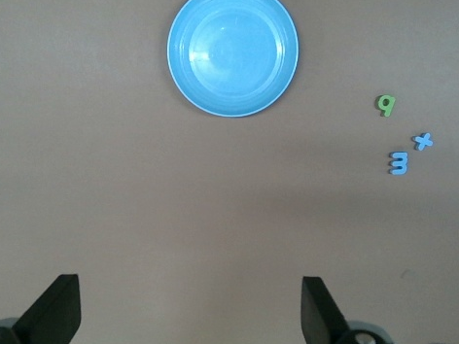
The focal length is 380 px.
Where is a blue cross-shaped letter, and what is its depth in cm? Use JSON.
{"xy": [421, 139], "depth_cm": 60.9}
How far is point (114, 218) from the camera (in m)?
0.640
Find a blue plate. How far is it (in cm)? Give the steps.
Location: (233, 35)
Endpoints: (167, 49), (298, 49)
Apparent size = 298 - 167 = 131 px
Actual size ~ 19.8 cm
Distance from the camera = focal length * actual size / apparent size = 380 * 19.8 / 131 = 57.4 cm
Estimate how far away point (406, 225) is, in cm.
63.5
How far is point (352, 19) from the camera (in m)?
0.583
